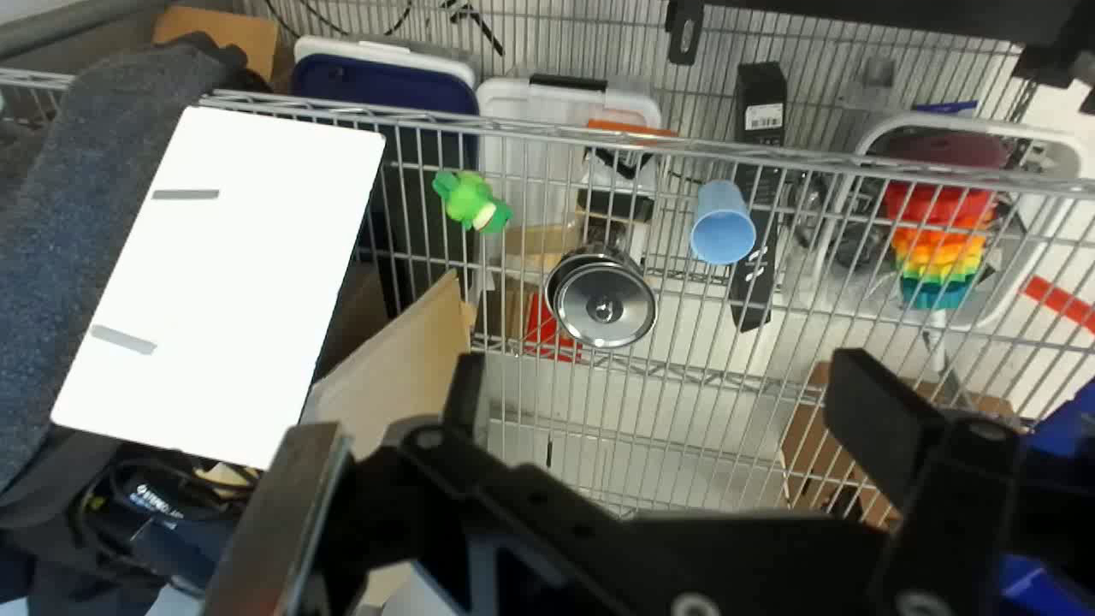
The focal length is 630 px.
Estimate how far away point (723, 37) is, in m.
1.070
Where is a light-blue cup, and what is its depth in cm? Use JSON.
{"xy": [721, 205], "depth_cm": 49.9}
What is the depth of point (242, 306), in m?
0.534
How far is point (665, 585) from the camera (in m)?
0.073
